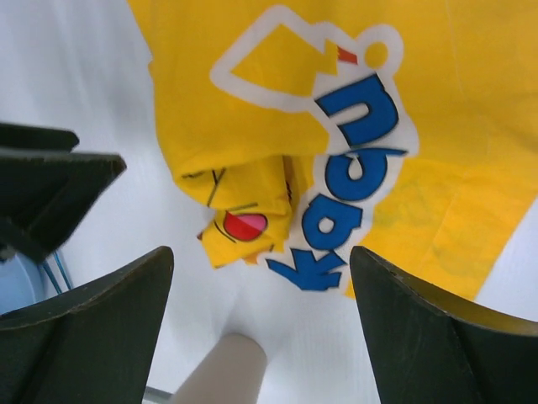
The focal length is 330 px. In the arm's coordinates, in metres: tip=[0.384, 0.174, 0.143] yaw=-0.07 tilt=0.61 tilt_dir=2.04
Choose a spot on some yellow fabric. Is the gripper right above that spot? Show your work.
Yellow fabric: pixel (466, 77)
Spot straight below the gripper: (314, 180)
Gap right in the image ~ 0.090 m
Gap up in the image ~ 0.075 m
Image right, in the arm's axes = (cos(yaw), sin(yaw)) = (cos(-0.07), sin(-0.07)) = (0.998, -0.070)
Image up, in the arm's axes = (-sin(yaw), cos(yaw)) = (0.070, 0.998)
Move = gap right * image right + gap up * image up = 0.090 * (0.998, -0.070) + 0.075 * (0.070, 0.998) = (0.095, 0.069) m
Target = tip + move = (0.384, 0.174) + (0.095, 0.069) = (0.479, 0.243) m
Distance to move = sqrt(0.095**2 + 0.069**2) = 0.117 m
Lined up (within 0.02 m)? 0.117 >= 0.02, so no
